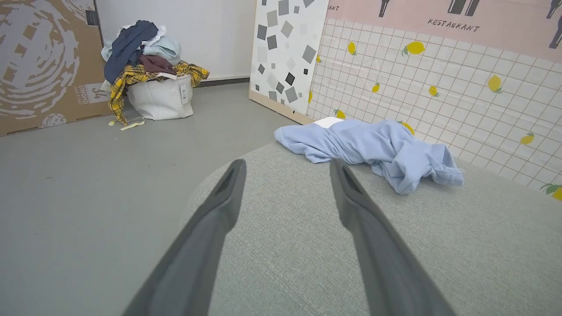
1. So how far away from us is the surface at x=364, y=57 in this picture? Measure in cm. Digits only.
100.9
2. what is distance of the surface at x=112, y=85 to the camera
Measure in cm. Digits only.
100.3
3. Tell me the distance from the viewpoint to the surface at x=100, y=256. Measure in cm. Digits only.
55.6
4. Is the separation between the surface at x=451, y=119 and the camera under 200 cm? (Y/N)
Y
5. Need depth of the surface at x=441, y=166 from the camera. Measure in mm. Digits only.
329
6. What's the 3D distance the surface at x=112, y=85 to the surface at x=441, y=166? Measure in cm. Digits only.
129.8
